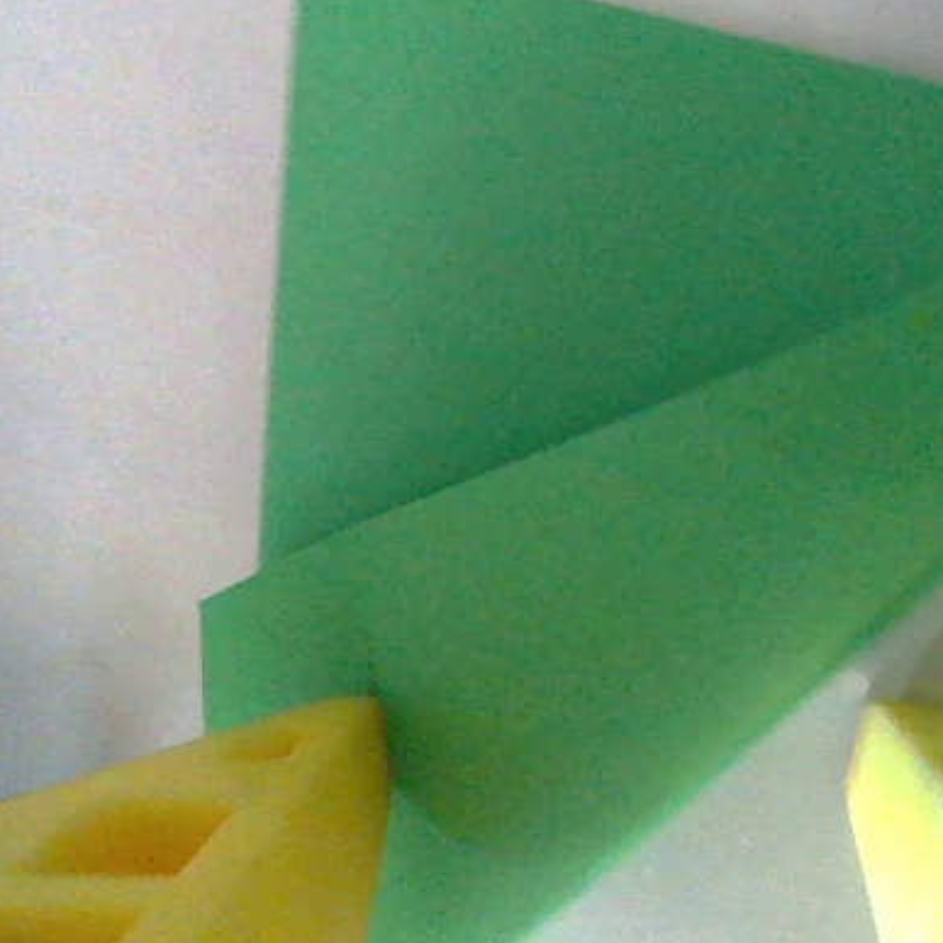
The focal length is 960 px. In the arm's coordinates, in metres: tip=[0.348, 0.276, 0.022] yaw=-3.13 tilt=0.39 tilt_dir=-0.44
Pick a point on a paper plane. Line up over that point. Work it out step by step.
Paper plane: pixel (646, 381)
Where the gripper would land: (638, 733)
Error right in the picture ≈ 0.000 m
Error up in the picture ≈ 0.036 m
Picture right, in the arm's axes = (cos(yaw), sin(yaw)) = (cos(-3.13), sin(-3.13)) = (-1.000, -0.012)
Picture up, in the arm's axes = (-sin(yaw), cos(yaw)) = (0.012, -1.000)
Move = error right × picture right + error up × picture up = 0.000 × (-1.000, -0.012) + 0.036 × (0.012, -1.000) = (0.000, -0.036) m
New position = tip + move = (0.348, 0.276) + (0.000, -0.036) = (0.348, 0.240) m
Distance to move = √(0.000² + (-0.036)²) = 0.036 m
Lined up already (within 0.02 m)? 0.036 ≥ 0.02, so no
